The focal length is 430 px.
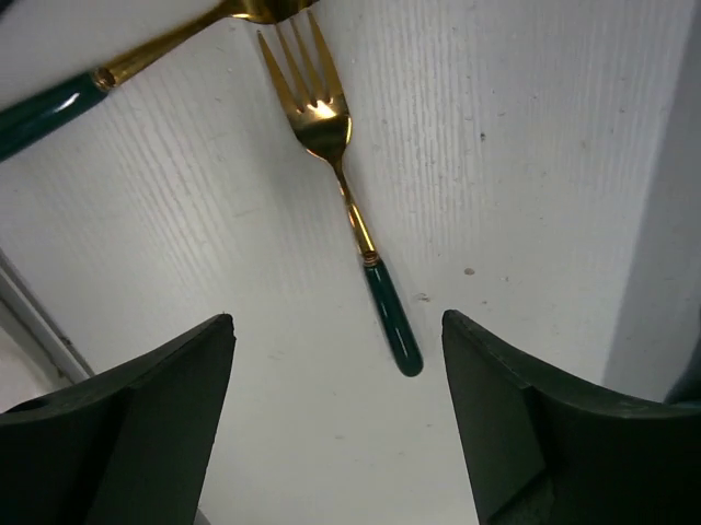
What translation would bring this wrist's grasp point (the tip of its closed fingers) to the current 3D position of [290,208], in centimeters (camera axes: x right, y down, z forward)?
(-2.2, -4.5, 4.4)

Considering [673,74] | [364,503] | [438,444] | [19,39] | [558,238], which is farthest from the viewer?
[364,503]

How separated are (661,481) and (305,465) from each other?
0.287m

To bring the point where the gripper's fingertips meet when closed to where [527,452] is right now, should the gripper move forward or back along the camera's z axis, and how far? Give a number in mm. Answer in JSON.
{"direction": "back", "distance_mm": 72}

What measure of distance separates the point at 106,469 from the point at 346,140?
0.462 ft

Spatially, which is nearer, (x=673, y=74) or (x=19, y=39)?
(x=19, y=39)

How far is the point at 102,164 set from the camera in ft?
0.570

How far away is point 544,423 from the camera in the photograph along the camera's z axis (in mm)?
70

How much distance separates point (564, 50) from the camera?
168mm

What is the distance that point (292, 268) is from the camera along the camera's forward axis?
0.692 ft

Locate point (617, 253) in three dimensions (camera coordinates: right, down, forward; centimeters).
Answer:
(14.0, -0.7, 22.7)

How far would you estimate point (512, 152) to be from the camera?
18.9cm

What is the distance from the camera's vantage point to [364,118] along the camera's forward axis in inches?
6.87

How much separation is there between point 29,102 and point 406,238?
16.0 centimetres

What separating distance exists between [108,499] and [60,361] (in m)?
0.194

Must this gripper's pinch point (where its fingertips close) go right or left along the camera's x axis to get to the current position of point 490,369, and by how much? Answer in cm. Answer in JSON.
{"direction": "right", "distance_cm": 3.6}

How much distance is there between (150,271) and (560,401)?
0.187 m

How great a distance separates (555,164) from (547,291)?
0.245 feet

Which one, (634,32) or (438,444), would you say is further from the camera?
(438,444)

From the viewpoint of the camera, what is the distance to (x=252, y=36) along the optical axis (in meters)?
0.154

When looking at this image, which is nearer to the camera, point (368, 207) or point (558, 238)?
point (368, 207)

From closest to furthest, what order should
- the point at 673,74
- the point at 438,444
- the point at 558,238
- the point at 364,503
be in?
the point at 673,74 < the point at 558,238 < the point at 438,444 < the point at 364,503

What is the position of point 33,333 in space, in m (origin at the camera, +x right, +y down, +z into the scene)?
(-0.161, 0.034, 0.216)

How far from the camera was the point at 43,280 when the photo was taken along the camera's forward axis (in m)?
0.201

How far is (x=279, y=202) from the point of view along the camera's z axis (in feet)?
0.627

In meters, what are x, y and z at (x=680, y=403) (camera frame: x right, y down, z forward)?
(0.232, 0.097, 0.302)

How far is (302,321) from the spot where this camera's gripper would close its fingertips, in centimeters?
8.4
